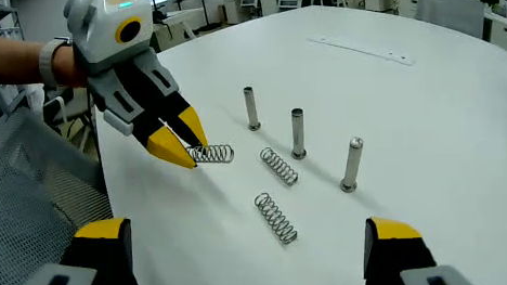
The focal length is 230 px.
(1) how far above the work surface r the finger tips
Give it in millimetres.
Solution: 71 mm
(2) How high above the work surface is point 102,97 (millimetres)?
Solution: 127 mm
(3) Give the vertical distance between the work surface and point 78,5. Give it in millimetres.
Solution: 214 mm
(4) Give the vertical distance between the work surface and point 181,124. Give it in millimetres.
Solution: 74 mm
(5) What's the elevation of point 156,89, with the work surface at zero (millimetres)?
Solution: 107 mm
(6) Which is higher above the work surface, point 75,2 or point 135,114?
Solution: point 75,2
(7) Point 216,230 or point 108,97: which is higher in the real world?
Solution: point 108,97
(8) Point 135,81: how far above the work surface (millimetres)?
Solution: 118 mm
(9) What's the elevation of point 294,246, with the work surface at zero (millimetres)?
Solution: 0 mm
